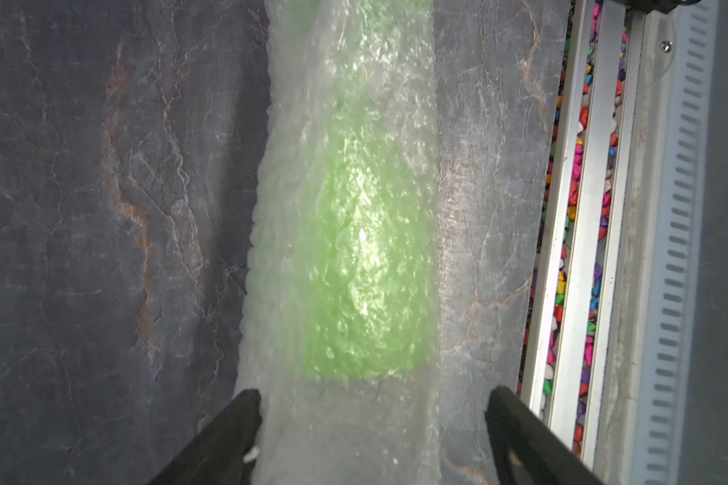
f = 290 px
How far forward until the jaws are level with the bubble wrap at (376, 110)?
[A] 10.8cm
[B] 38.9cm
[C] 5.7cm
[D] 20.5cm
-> C
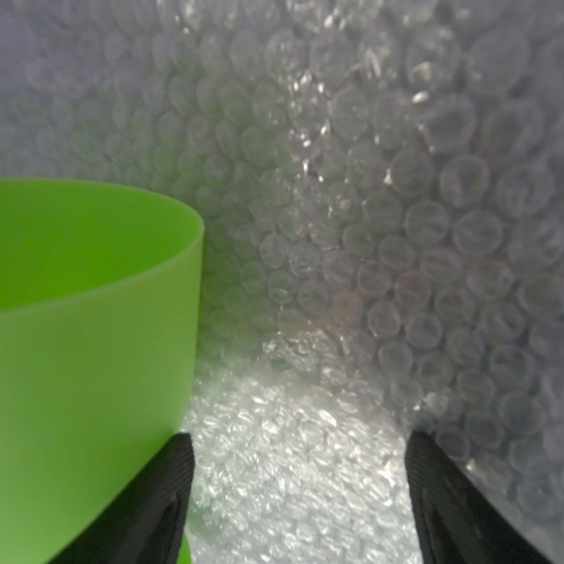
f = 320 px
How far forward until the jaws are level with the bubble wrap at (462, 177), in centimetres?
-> 1.1cm
